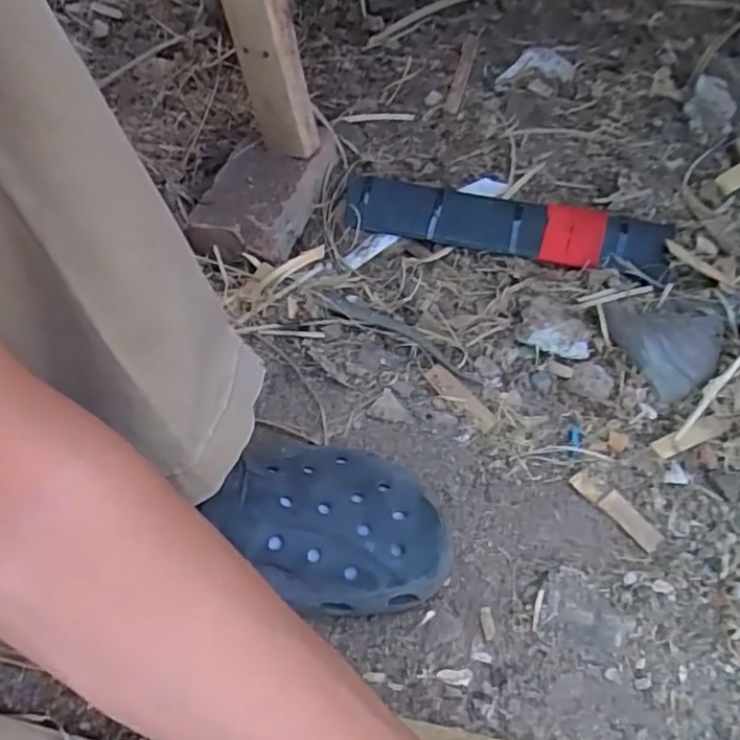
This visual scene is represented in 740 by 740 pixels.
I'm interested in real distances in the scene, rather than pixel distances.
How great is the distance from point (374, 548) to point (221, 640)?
16.3cm

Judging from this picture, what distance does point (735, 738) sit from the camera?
0.375 metres

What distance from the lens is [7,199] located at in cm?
24.1

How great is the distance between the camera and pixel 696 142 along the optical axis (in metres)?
0.698

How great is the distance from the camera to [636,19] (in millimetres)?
833

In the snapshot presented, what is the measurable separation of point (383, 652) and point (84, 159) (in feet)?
1.066

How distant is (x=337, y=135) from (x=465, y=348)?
11.89 inches

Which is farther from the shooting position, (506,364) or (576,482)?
(506,364)

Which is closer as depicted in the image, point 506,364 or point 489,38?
point 506,364

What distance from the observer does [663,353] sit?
512mm

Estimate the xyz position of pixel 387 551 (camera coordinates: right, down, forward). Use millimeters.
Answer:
(10, 110, 396)

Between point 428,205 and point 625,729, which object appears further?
point 428,205

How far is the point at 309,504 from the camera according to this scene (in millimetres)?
409

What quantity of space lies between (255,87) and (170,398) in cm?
40.3

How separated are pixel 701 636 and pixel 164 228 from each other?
1.297 feet

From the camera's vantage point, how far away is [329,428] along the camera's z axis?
1.659 ft

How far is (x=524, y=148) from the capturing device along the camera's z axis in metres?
0.689

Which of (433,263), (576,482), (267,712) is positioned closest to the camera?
(267,712)

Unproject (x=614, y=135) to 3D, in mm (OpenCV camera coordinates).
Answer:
(268, -257, 716)

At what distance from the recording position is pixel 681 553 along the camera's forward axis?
0.437m

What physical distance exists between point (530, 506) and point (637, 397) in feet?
0.415

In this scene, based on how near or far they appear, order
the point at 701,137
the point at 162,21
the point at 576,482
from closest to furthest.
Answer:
the point at 576,482 → the point at 701,137 → the point at 162,21

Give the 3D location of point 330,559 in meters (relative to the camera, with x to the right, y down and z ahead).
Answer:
(-0.024, 0.115, 0.394)
